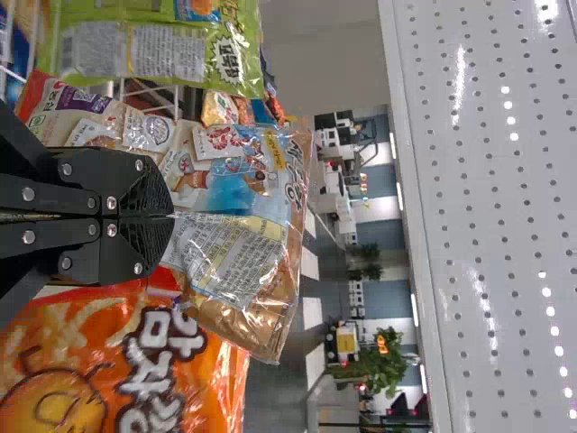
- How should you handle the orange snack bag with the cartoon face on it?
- Grip it gently by a loose edge of the packaging so the contents don't get crushed.
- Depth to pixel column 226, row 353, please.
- approx. 33.0 centimetres
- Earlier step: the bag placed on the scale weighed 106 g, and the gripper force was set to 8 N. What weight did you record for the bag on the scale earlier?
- 106 g
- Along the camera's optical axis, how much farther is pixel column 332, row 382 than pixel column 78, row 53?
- approx. 590.1 centimetres
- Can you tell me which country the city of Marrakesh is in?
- Marrakesh is in Morocco.
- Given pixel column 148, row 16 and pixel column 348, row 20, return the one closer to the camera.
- pixel column 148, row 16
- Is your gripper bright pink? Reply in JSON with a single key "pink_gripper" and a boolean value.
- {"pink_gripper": false}
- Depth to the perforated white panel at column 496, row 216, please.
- approx. 32.3 centimetres
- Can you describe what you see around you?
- Several shiny plastic snack bags with Korean text are close to my black gripper, some of them on a white wire rack. A white panel full of small holes runs along one side of the view. Beyond that is a large indoor room with green plants and blue-grey wall sections, and the whole view is turned sideways.
